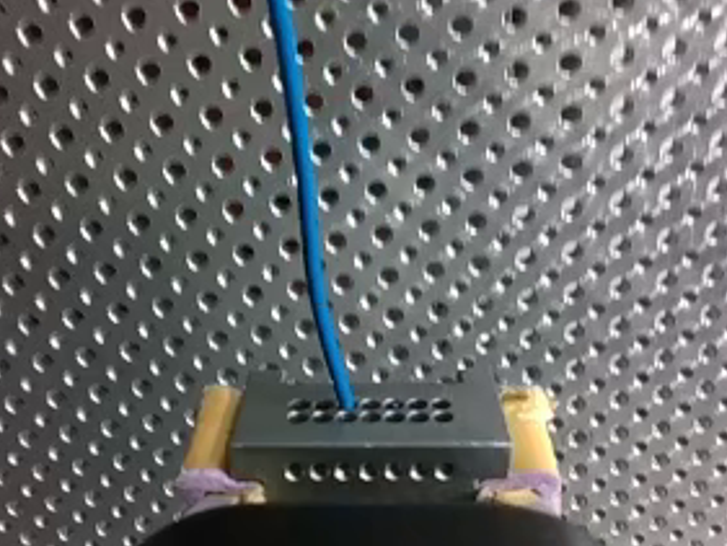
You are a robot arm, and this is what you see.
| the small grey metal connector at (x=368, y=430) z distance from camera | 0.115 metres |
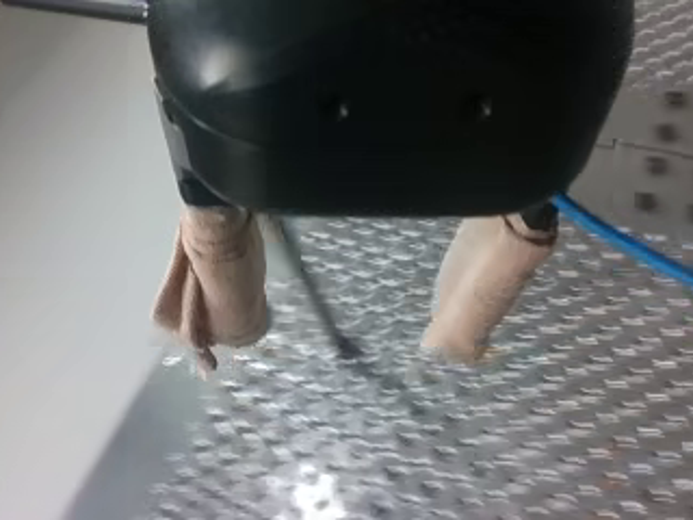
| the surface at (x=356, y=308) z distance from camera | 0.417 metres |
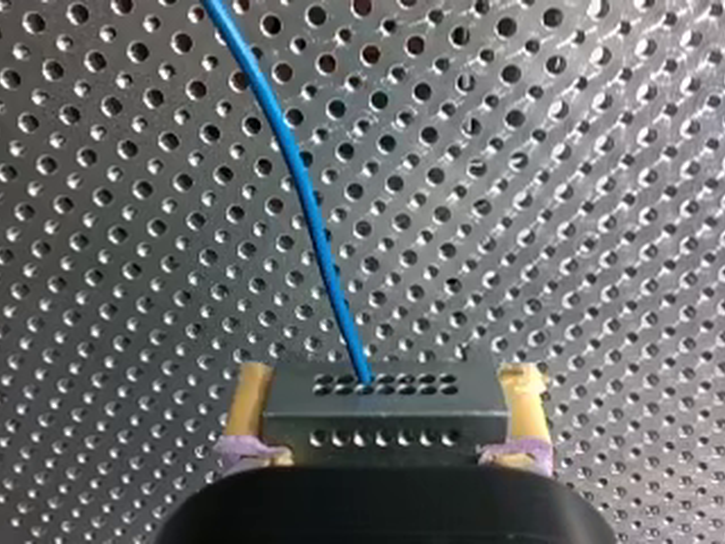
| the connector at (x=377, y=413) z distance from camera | 0.111 metres |
